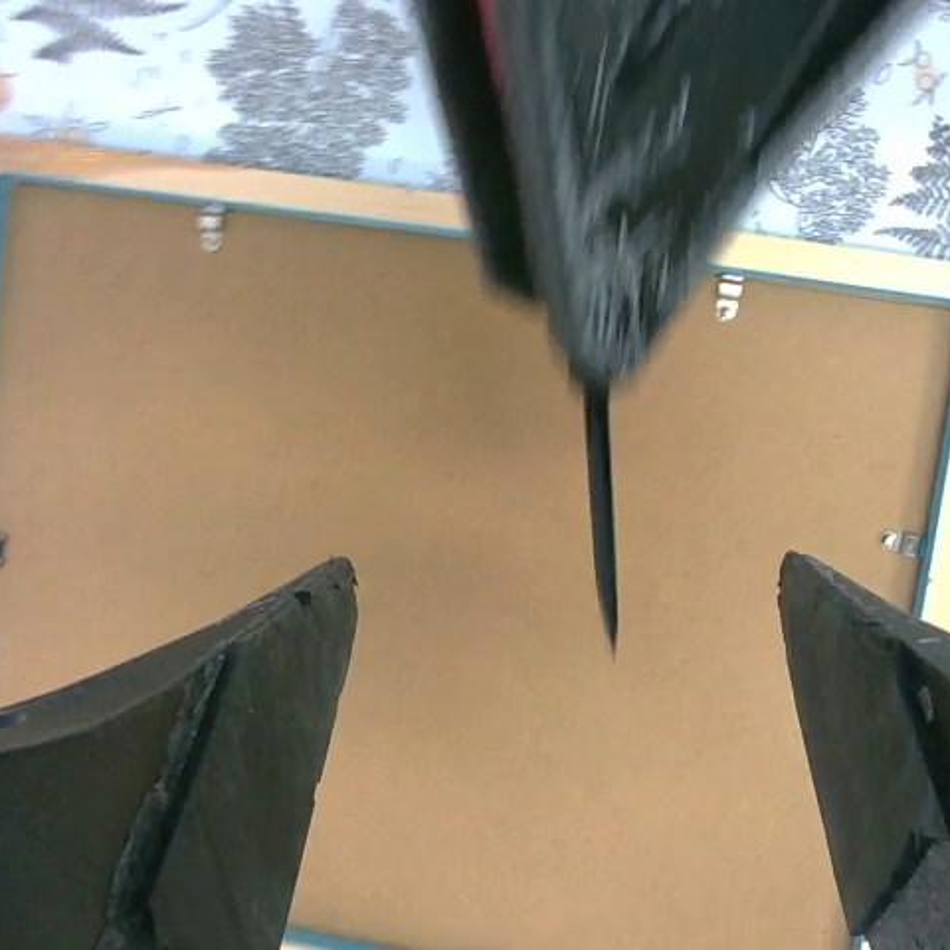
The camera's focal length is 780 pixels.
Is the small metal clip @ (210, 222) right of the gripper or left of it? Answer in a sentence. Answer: Measured against the claw, the small metal clip @ (210, 222) lies left.
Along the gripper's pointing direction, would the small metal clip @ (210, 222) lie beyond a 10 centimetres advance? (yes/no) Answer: Yes.
